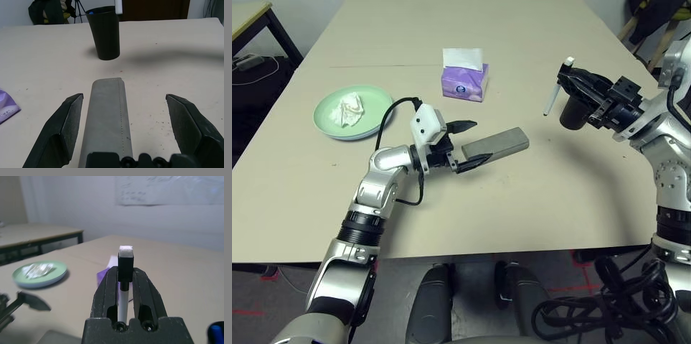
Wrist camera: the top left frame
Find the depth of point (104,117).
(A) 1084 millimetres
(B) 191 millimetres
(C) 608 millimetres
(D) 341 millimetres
B

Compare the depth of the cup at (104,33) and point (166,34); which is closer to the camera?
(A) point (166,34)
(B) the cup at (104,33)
B

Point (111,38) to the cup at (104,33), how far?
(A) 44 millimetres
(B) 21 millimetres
B

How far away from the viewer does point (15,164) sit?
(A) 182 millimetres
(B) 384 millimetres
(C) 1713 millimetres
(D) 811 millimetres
A

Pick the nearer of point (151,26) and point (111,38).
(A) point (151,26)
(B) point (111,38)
B

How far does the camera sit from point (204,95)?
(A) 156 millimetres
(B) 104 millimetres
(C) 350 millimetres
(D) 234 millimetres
D

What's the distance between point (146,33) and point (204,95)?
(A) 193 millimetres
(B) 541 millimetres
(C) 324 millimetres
C

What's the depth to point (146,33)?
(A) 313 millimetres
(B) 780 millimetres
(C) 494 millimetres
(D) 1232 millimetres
C

